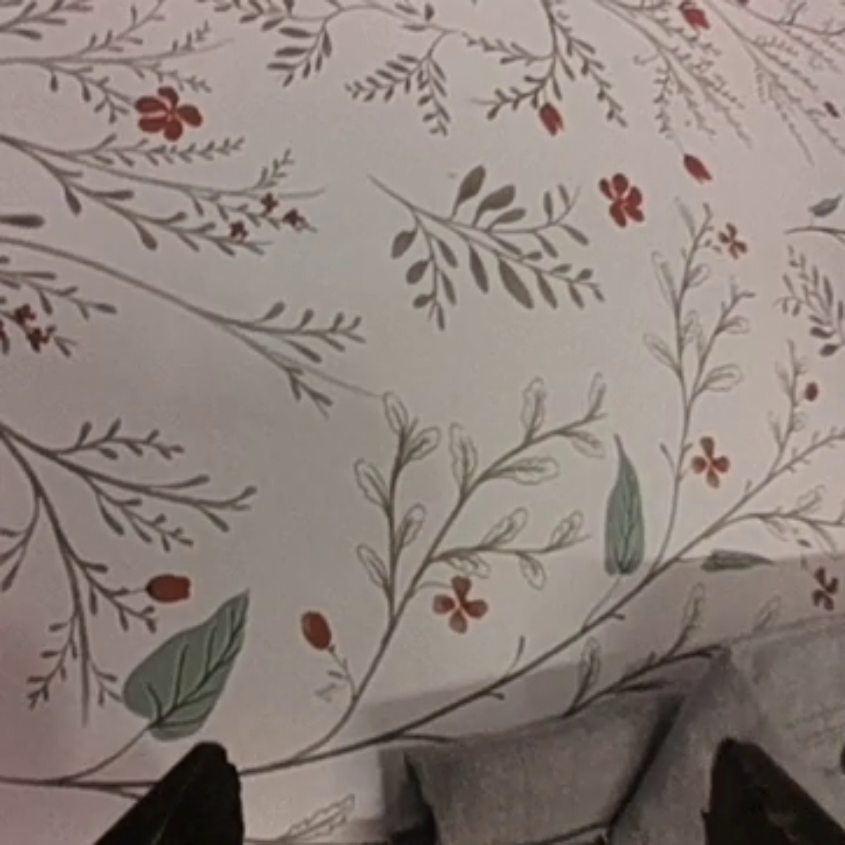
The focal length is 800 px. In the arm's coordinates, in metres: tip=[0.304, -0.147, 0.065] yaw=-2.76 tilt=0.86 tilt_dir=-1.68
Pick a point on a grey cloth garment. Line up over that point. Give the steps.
Grey cloth garment: at (563, 818)
Spot straight below the gripper: (319, 720)
Gap right in the image ≈ 0.048 m
Gap up in the image ≈ -0.023 m
Image right, in the arm's axes = (cos(yaw), sin(yaw)) = (cos(-2.76), sin(-2.76)) = (-0.928, -0.372)
Image up, in the arm's axes = (-sin(yaw), cos(yaw)) = (0.372, -0.928)
Move = gap right * image right + gap up * image up = 0.048 * (-0.928, -0.372) + (-0.023) * (0.372, -0.928) = (-0.053, 0.003) m
Target = tip + move = (0.304, -0.147) + (-0.053, 0.003) = (0.251, -0.144) m
Length of the move = sqrt((-0.053)^2 + 0.003^2) = 0.053 m
Lined up to begin with (within 0.02 m)? 0.053 >= 0.02, so no
